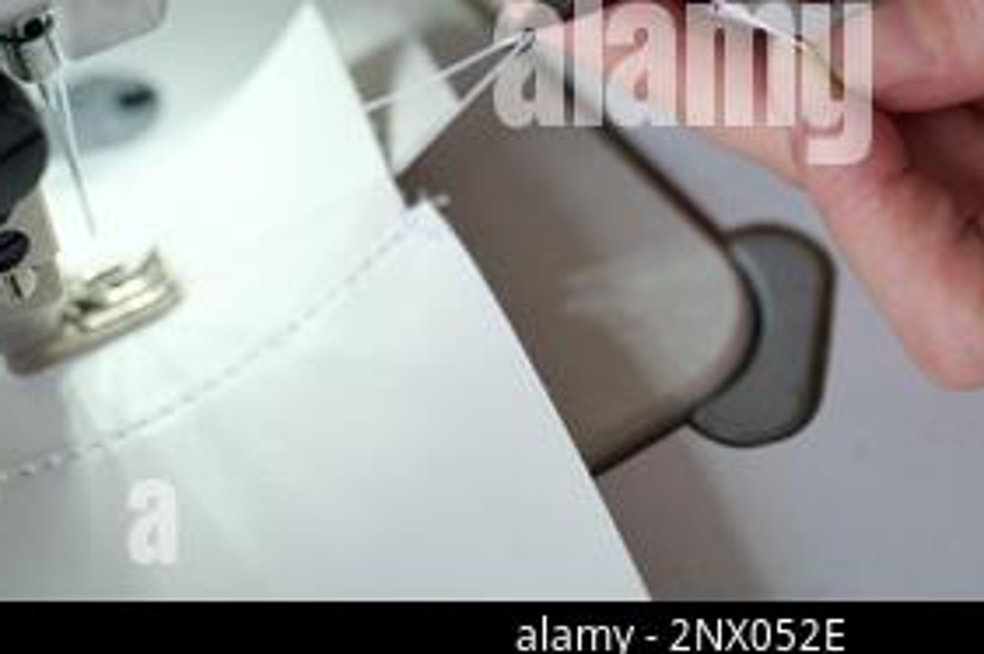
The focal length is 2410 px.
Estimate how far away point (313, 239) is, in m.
0.379
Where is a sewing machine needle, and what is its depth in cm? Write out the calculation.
Pixel: (71, 145)
Endpoints: (54, 75), (92, 239)
Span in the image = sqrt((92 - 54)^2 + (239 - 75)^2) = 168 px
Physical span: about 2.6 cm
Distance = focal length * physical span / span in the image = 2410 * 2.6 / 168 = 37.3 cm
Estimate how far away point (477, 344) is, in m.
0.364
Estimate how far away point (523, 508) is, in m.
0.348
